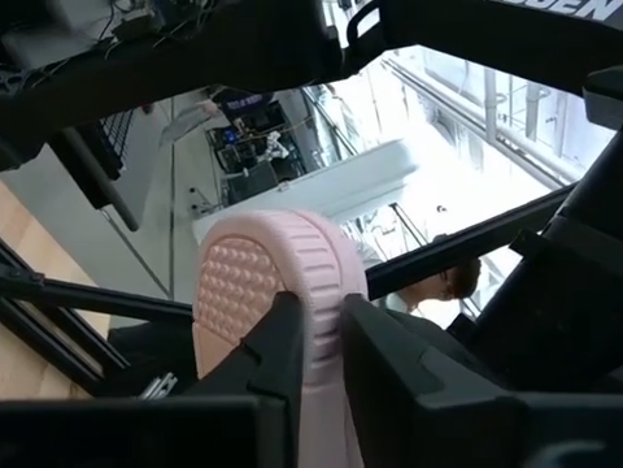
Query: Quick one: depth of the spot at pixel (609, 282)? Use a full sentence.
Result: From the lens, the spot at pixel (609, 282) is about 142 millimetres away.
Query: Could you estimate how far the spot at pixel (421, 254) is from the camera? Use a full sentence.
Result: From the look of it, the spot at pixel (421, 254) is 539 millimetres from the camera.
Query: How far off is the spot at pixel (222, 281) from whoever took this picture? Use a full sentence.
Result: In camera coordinates, the spot at pixel (222, 281) has a depth of 129 millimetres.
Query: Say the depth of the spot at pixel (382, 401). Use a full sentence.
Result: The estimated depth of the spot at pixel (382, 401) from the camera is 71 millimetres.
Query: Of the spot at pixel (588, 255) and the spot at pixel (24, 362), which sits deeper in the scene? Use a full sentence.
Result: As for the spot at pixel (588, 255) and the spot at pixel (24, 362), the farther away is the spot at pixel (24, 362).
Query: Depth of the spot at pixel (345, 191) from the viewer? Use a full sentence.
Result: The photo places the spot at pixel (345, 191) at a depth of 4058 millimetres.
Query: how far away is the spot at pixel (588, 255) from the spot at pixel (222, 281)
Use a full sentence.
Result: The Euclidean distance from the spot at pixel (222, 281) to the spot at pixel (588, 255) measures 123 millimetres.
